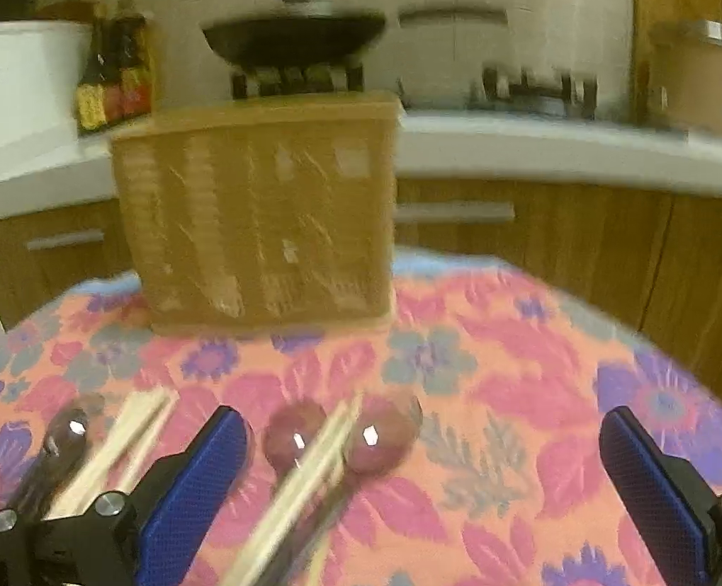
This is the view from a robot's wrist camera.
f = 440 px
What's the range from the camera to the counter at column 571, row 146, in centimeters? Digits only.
40.0

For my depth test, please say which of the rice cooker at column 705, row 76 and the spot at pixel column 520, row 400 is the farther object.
rice cooker at column 705, row 76

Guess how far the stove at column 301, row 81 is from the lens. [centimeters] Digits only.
64.5

